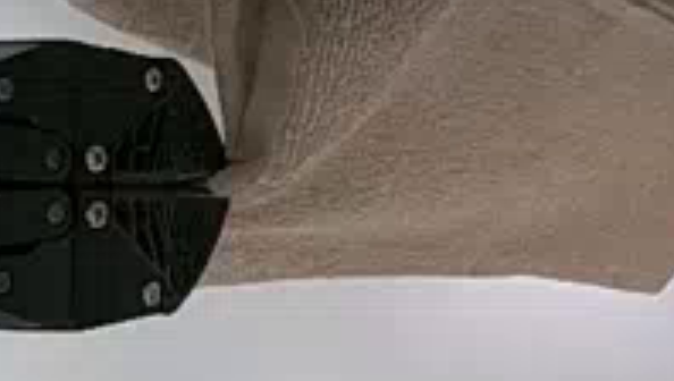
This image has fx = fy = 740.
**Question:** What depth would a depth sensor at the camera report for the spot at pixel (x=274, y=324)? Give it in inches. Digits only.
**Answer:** 19.8

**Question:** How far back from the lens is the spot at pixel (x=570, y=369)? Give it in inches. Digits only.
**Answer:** 22.6

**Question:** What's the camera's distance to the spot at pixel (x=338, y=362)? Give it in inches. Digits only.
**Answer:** 21.3

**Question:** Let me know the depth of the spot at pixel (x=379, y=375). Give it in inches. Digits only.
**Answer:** 21.9

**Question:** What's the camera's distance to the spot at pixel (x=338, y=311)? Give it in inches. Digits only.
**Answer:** 19.6

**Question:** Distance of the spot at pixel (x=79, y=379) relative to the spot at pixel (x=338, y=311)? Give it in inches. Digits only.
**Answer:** 7.0

